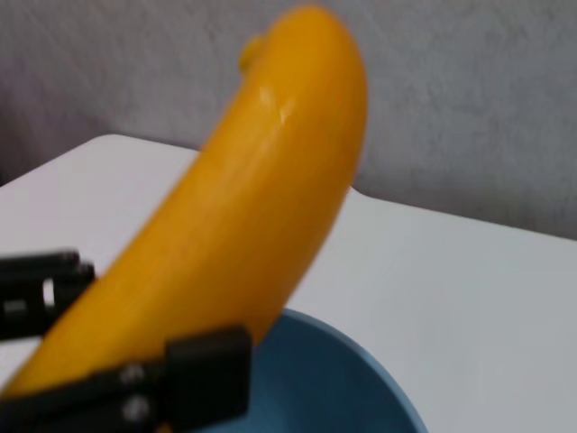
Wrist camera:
I'd like to know the distance between pixel <198, 128> and pixel <457, 325>.
1. 18 inches
2. 6 inches
3. 30 inches
4. 10 inches
=> 1
How far do you reckon pixel <504, 154> is from pixel <517, 317>?
1. 3 inches
2. 7 inches
=> 2
Estimate how far from the lens pixel <30, 187> is.
1. 60 inches
2. 28 inches
=> 2
Q: distance between pixel <30, 187> and pixel <398, 332>?
1. 31 inches
2. 14 inches
3. 21 inches
=> 3
How far is pixel <457, 325> from where the picture was taken?
1. 12 inches
2. 24 inches
3. 17 inches
4. 34 inches
=> 3
Is pixel <122, 208> more than 49 inches from where the picture was taken?
1. No
2. Yes
=> 1
Find the depth of pixel <398, 332>.
1. 24 inches
2. 17 inches
=> 2
